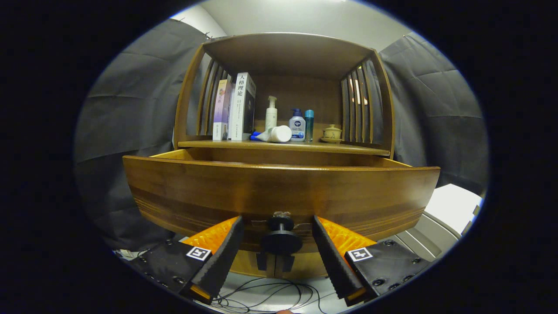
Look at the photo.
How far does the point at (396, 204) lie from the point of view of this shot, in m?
0.140 m
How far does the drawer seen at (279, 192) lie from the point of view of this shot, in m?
0.129 m
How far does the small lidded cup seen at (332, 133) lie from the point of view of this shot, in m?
0.512 m
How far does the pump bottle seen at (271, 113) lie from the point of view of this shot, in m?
0.505 m
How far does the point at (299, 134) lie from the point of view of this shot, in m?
0.507 m
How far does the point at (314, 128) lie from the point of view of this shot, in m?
0.614 m
